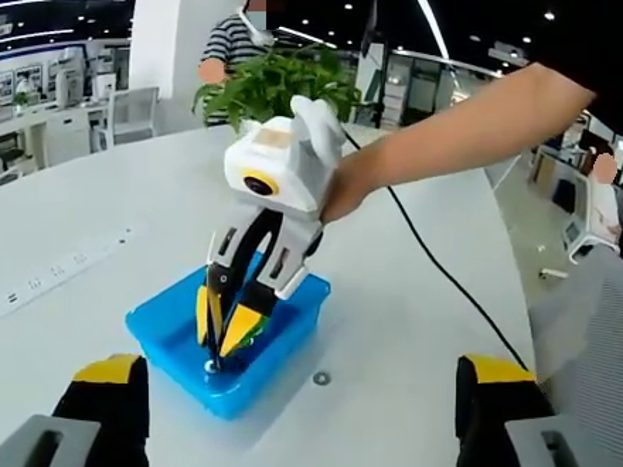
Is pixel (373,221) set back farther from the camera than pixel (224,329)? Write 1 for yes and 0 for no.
1
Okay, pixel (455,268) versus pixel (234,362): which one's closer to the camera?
Pixel (234,362)
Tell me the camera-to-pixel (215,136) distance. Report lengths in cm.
107.0 cm
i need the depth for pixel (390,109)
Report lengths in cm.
582.6 cm
